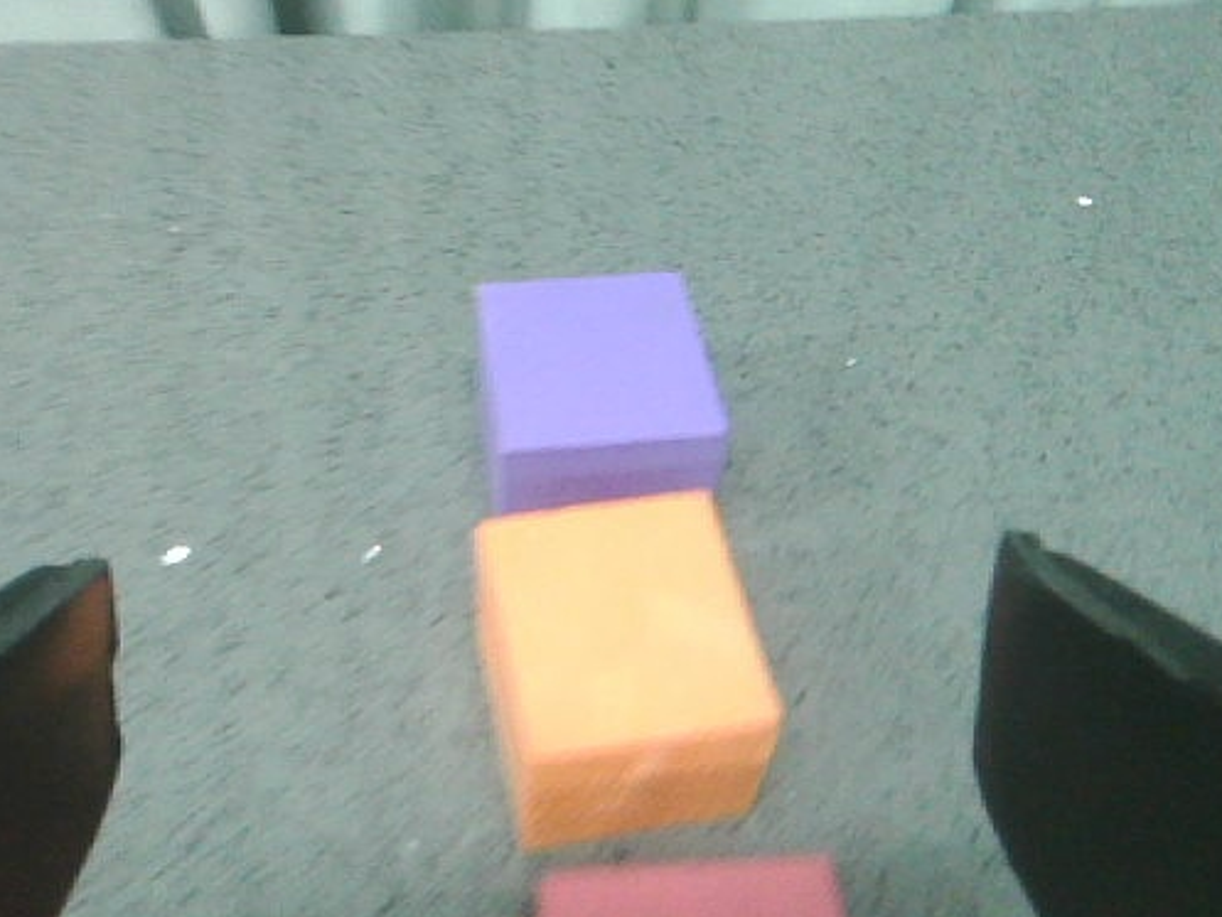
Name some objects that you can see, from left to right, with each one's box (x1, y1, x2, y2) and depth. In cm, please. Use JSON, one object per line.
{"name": "orange block", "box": [475, 489, 784, 848], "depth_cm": 26.7}
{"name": "purple block", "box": [477, 273, 728, 514], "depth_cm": 32.1}

